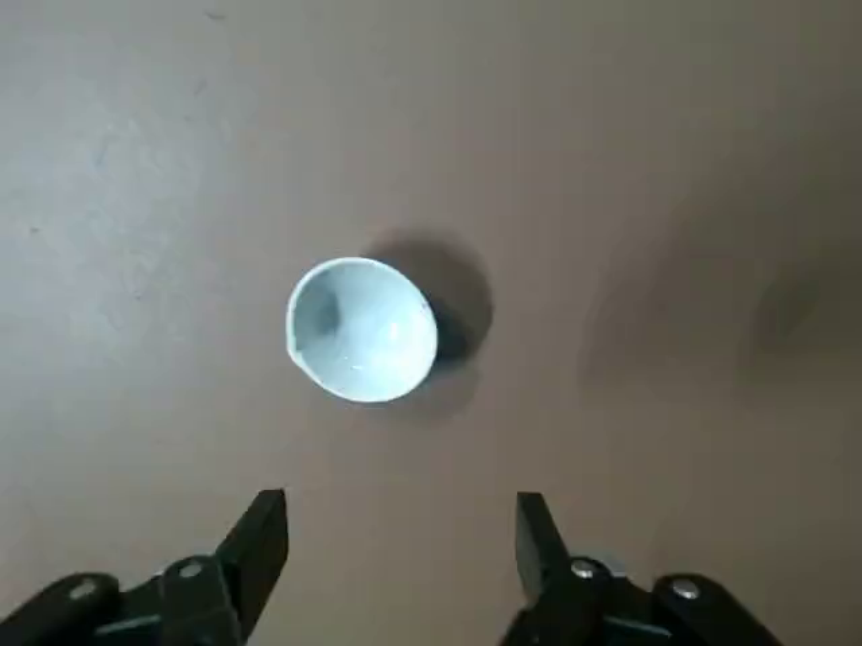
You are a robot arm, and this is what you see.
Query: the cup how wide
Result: Approx. 0.066 m.
